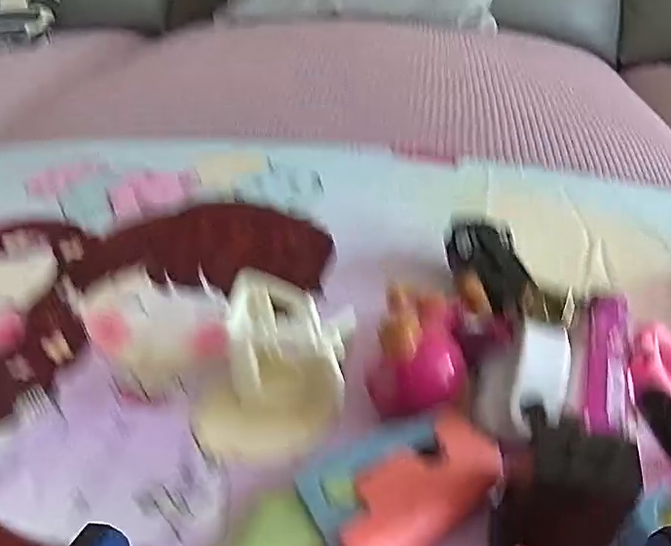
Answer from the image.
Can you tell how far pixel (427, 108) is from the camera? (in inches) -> 21.3 inches
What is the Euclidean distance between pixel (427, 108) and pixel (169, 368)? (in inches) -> 14.7 inches
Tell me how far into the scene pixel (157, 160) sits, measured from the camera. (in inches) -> 17.2 inches
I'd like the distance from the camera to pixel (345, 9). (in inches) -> 31.6 inches
